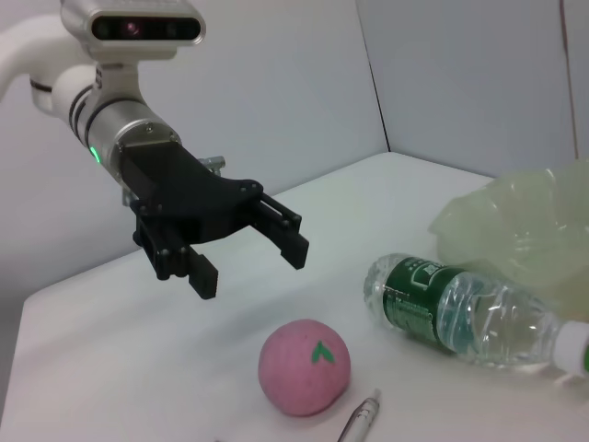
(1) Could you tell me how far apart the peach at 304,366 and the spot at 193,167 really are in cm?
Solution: 16.1 centimetres
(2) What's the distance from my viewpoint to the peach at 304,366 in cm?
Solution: 39.1 centimetres
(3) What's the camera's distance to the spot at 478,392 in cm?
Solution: 38.2 centimetres
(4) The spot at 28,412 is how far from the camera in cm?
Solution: 51.2 centimetres
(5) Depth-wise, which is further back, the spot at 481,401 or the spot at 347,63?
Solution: the spot at 347,63
